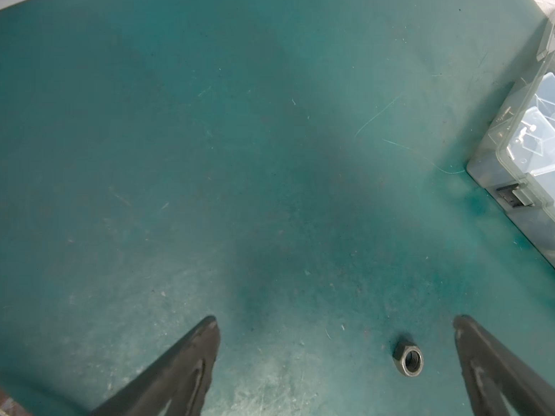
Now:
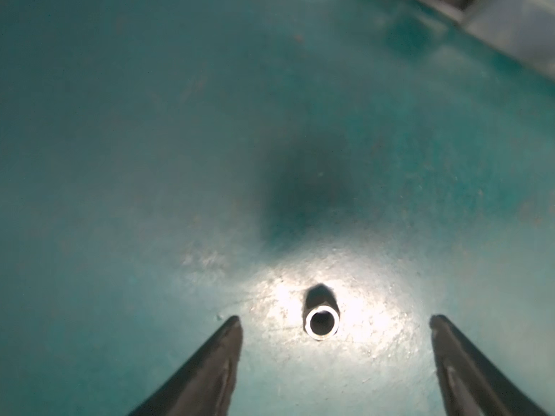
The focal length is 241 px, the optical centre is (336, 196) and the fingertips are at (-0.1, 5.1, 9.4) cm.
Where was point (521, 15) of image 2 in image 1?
[541, 221]
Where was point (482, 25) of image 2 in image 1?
[517, 217]
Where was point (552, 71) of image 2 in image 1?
[549, 256]
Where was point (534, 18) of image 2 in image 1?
[545, 225]
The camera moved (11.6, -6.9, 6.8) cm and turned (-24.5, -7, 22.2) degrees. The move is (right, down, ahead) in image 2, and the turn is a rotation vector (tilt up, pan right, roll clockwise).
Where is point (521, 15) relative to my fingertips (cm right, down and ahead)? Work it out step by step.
Same point in image 1: (541, 221)
Lens distortion: small
Without the rotation = (541, 221) rotated by (24.5, 7, -22.2) degrees = (602, 1)
Parallax in x = 602 − 521 = 81 px
Pixels from centre = 602 − 336 = 266 px
Depth = (focal length × move right − pixels from centre × move ahead) / parallax = (241 × 11.6 − 266 × 6.8) / 81 = (2795.6 − 1808.8) / 81 = 986.8 / 81 = 12.2 cm
Right of the camera ≈ 9.4 cm
Down from the camera ≈ -8.6 cm
From the fingertips = (right, down, depth) − fingertips = (9.4, -8.6, 12.2) − (-0.1, 5.1, 9.4) = (9.5, -13.7, 2.8) cm
If I closed now, would that point be between the fingertips? no
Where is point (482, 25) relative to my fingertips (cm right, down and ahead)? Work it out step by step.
Same point in image 1: (517, 217)
Lens distortion: small
Without the rotation = (517, 217) rotated by (24.5, 7, -22.2) degrees = (568, 10)
Parallax in x = 568 − 482 = 86 px
Pixels from centre = 568 − 336 = 232 px
Depth = (focal length × move right − pixels from centre × move ahead) / parallax = (241 × 11.6 − 232 × 6.8) / 86 = (2795.6 − 1577.6) / 86 = 1218 / 86 = 14.2 cm
Right of the camera ≈ 8.7 cm
Down from the camera ≈ -9.5 cm
From the fingertips = (right, down, depth) − fingertips = (8.7, -9.5, 14.2) − (-0.1, 5.1, 9.4) = (8.8, -14.6, 4.8) cm
If I closed now, would that point be between the fingertips? no
